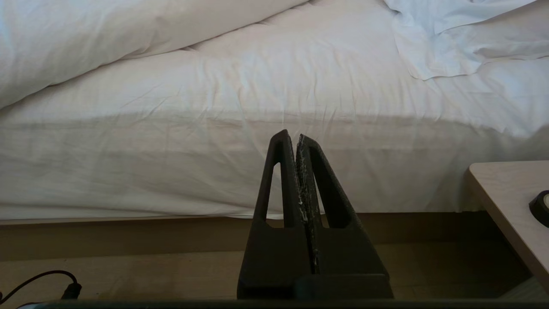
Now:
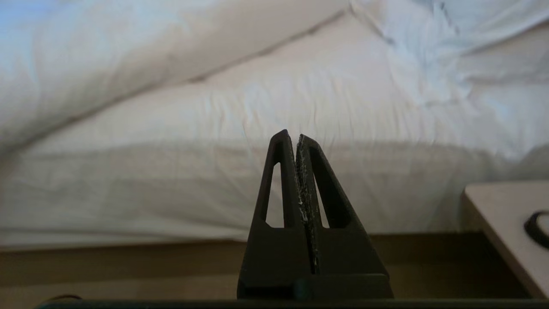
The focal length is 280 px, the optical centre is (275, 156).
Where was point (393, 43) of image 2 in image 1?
[398, 13]
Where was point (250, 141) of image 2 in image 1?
[246, 113]
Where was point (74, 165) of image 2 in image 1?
[57, 135]
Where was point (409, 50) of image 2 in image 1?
[416, 21]
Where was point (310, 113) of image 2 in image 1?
[310, 84]
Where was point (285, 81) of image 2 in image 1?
[284, 51]
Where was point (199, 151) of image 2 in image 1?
[191, 123]
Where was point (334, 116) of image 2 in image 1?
[335, 88]
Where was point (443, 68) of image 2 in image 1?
[452, 39]
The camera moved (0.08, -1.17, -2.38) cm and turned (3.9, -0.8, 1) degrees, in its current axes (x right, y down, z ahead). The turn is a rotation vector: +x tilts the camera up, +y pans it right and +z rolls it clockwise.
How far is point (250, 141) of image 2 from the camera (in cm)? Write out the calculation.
In image 1: (246, 113)
Lens distortion: small
Without the rotation = (246, 113) rotated by (-3.9, 0.8, -1) degrees = (250, 133)
Shift in y = 133 - 141 = -8 px, too small to triangulate
Depth: about 44.4 cm
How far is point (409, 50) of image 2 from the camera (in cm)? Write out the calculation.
In image 1: (416, 21)
Lens distortion: small
Without the rotation = (416, 21) rotated by (-3.9, 0.8, -1) degrees = (414, 41)
Shift in y = 41 - 50 = -9 px, too small to triangulate
Depth: about 59.0 cm
